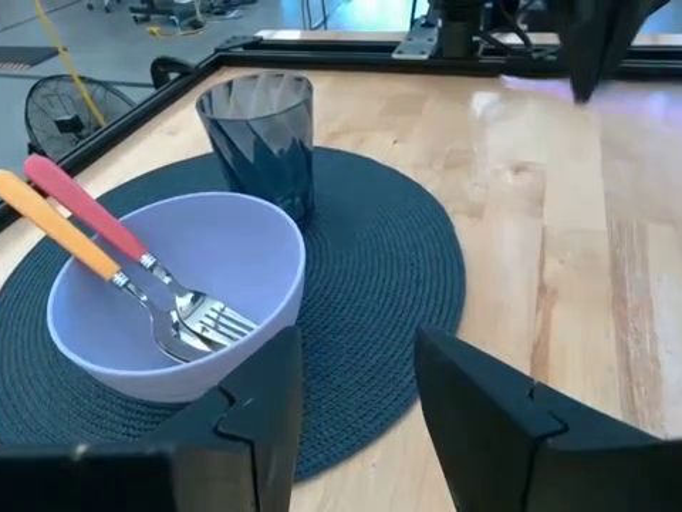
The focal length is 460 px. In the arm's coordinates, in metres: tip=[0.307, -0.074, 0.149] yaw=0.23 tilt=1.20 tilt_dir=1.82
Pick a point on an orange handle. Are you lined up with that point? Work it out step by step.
Orange handle: pixel (16, 192)
Where the gripper would land, going straight down: below the image
Offset right in the image ≈ -0.186 m
Offset up in the image ≈ 0.156 m
Image right, in the arm's axes = (cos(yaw), sin(yaw)) = (cos(0.23), sin(0.23)) = (0.974, 0.228)
Image up, in the arm's axes = (-sin(yaw), cos(yaw)) = (-0.228, 0.974)
Move = offset right × image right + offset up × image up = -0.186 × (0.974, 0.228) + 0.156 × (-0.228, 0.974) = (-0.217, 0.110) m
Goal = tip + move = (0.307, -0.074) + (-0.217, 0.110) = (0.090, 0.036) m
Length of the move = √((-0.217)² + 0.110²) = 0.243 m
Lined up (within 0.02 m)? 0.243 ≥ 0.02, so no
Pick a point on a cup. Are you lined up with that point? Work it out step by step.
Cup: pixel (259, 177)
Where the gripper would land, going straight down: below the image
Offset right in the image ≈ -0.055 m
Offset up in the image ≈ 0.233 m
Image right, in the arm's axes = (cos(yaw), sin(yaw)) = (cos(0.23), sin(0.23)) = (0.974, 0.228)
Image up, in the arm's axes = (-sin(yaw), cos(yaw)) = (-0.228, 0.974)
Move = offset right × image right + offset up × image up = -0.055 × (0.974, 0.228) + 0.233 × (-0.228, 0.974) = (-0.107, 0.214) m
Goal = tip + move = (0.307, -0.074) + (-0.107, 0.214) = (0.200, 0.140) m
Length of the move = √((-0.107)² + 0.214²) = 0.239 m
Lined up (within 0.02 m)? 0.239 ≥ 0.02, so no
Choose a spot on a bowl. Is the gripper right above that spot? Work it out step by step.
Bowl: pixel (225, 239)
Where the gripper would land, going straight down: below the image
Offset right in the image ≈ -0.076 m
Offset up in the image ≈ 0.177 m
Image right, in the arm's axes = (cos(yaw), sin(yaw)) = (cos(0.23), sin(0.23)) = (0.974, 0.228)
Image up, in the arm's axes = (-sin(yaw), cos(yaw)) = (-0.228, 0.974)
Move = offset right × image right + offset up × image up = -0.076 × (0.974, 0.228) + 0.177 × (-0.228, 0.974) = (-0.114, 0.155) m
Goal = tip + move = (0.307, -0.074) + (-0.114, 0.155) = (0.193, 0.081) m
Length of the move = √((-0.114)² + 0.155²) = 0.192 m
Lined up (within 0.02 m)? 0.192 ≥ 0.02, so no
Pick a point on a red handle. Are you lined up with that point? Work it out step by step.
Red handle: pixel (44, 172)
Where the gripper would land, going straight down: below the image
Offset right in the image ≈ -0.180 m
Offset up in the image ≈ 0.180 m
Image right, in the arm's axes = (cos(yaw), sin(yaw)) = (cos(0.23), sin(0.23)) = (0.974, 0.228)
Image up, in the arm's axes = (-sin(yaw), cos(yaw)) = (-0.228, 0.974)
Move = offset right × image right + offset up × image up = -0.180 × (0.974, 0.228) + 0.180 × (-0.228, 0.974) = (-0.216, 0.134) m
Goal = tip + move = (0.307, -0.074) + (-0.216, 0.134) = (0.091, 0.060) m
Length of the move = √((-0.216)² + 0.134²) = 0.254 m
Lined up (within 0.02 m)? 0.254 ≥ 0.02, so no
